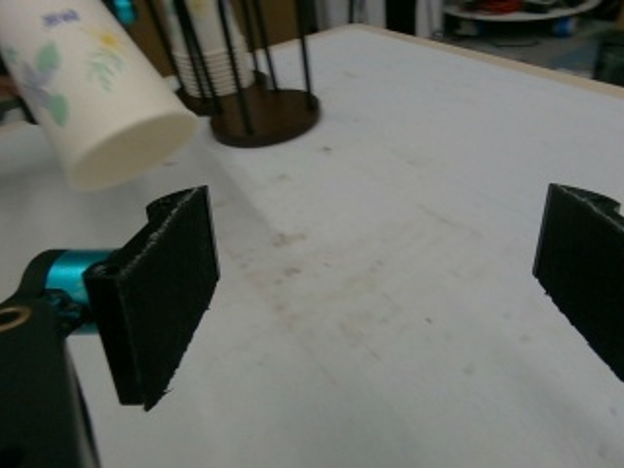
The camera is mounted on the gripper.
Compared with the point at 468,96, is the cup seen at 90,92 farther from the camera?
nope
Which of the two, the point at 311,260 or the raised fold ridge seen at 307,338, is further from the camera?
no raised fold ridge in view
